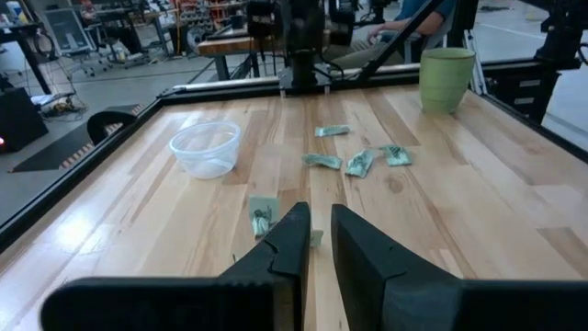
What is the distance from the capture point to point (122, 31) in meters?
4.23

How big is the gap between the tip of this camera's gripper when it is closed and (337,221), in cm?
1.8

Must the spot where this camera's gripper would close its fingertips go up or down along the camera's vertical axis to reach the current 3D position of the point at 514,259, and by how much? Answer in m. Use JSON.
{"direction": "down", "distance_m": 0.064}

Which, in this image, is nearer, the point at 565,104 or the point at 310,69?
the point at 310,69

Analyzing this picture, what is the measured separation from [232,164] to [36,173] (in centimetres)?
265.4

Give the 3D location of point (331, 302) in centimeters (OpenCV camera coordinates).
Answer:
(2.9, 11.3, 24.8)

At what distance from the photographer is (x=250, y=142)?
0.53m

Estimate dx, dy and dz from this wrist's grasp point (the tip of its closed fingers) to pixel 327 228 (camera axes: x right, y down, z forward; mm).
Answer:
(24, 46, 213)

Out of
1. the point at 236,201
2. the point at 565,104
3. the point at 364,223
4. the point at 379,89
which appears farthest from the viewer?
the point at 565,104

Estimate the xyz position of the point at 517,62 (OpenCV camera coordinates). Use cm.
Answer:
(51.8, -24.5, 68.8)

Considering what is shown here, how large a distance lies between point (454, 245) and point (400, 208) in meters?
0.07

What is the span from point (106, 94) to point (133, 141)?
3.65 meters

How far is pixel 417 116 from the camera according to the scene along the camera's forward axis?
1.800 ft

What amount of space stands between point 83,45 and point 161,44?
105.8cm

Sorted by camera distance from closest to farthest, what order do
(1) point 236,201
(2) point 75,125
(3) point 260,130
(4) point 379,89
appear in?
1. (1) point 236,201
2. (3) point 260,130
3. (4) point 379,89
4. (2) point 75,125

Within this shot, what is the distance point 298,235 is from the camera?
0.256 feet

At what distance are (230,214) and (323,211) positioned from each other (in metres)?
0.11

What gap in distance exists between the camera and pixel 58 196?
0.42m

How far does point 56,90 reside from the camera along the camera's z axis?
3.70 m

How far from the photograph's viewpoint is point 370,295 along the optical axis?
0.219 feet

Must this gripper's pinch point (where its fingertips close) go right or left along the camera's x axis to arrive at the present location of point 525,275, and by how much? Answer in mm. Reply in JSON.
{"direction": "right", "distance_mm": 185}

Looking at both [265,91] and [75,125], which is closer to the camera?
[265,91]

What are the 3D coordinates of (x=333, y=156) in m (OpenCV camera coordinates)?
(0.055, -0.017, 0.450)

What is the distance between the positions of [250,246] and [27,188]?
2.59m

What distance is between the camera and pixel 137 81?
3914 mm

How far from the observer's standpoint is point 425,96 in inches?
21.87
